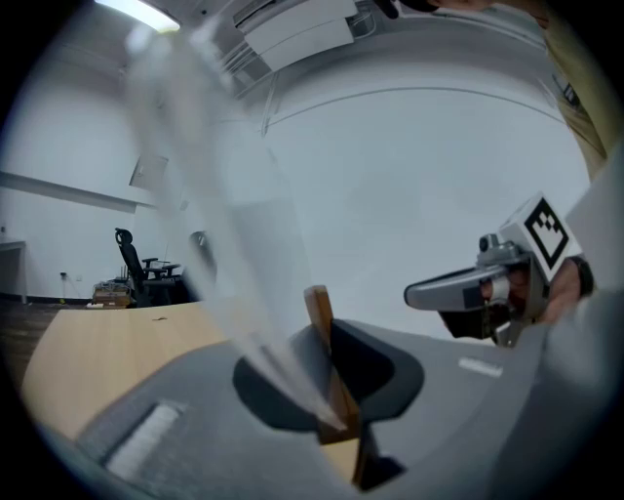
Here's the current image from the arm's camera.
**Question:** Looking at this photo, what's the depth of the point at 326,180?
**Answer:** 0.711 m.

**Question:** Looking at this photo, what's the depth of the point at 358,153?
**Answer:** 0.644 m.

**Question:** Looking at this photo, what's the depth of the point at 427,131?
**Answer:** 0.492 m.

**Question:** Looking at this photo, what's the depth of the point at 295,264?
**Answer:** 0.740 m.

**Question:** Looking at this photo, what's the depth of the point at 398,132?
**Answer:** 0.558 m.

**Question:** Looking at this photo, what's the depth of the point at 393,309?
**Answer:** 0.523 m.

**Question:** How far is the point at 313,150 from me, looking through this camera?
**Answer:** 0.764 m.

